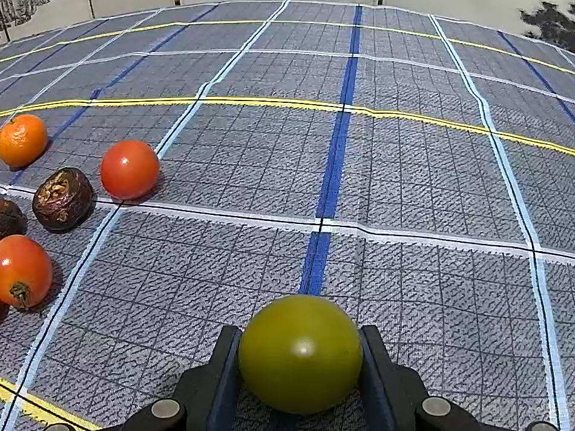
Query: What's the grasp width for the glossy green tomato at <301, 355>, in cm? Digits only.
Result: 3.4
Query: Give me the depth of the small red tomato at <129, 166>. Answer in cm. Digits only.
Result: 16.5
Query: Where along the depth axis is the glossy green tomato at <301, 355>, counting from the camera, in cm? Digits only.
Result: 9.3
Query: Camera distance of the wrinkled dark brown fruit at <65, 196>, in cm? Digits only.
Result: 16.1
